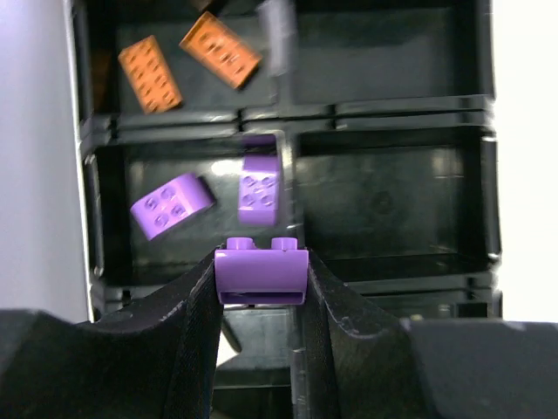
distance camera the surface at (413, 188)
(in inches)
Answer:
Approximately 12.0in
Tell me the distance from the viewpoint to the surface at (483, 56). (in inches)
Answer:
Approximately 10.2in
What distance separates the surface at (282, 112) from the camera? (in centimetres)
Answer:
Approximately 22.6cm
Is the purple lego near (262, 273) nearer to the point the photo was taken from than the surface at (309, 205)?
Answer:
Yes
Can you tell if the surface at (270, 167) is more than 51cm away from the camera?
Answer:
No
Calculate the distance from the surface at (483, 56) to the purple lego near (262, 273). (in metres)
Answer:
Approximately 0.258m
